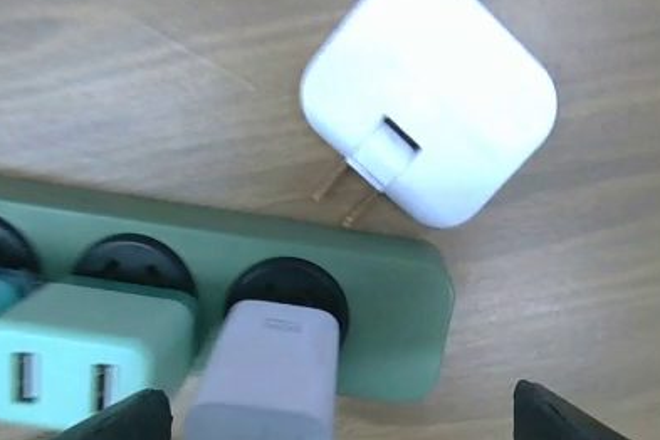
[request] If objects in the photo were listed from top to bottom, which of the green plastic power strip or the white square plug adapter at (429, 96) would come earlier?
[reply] the white square plug adapter
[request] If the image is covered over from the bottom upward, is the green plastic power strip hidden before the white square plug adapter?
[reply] yes
